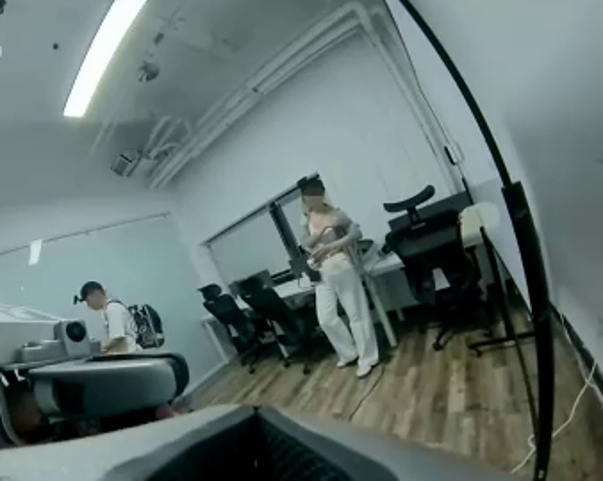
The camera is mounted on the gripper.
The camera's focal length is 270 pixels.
the spot at pixel x=138, y=366 distance to camera (cm) ... 12.8
the spot at pixel x=357, y=310 distance to camera (cm) ... 214.4
the spot at pixel x=116, y=440 distance to camera (cm) ... 5.4
the spot at pixel x=195, y=444 distance to camera (cm) ... 6.4
the spot at pixel x=152, y=367 distance to camera (cm) ... 13.0
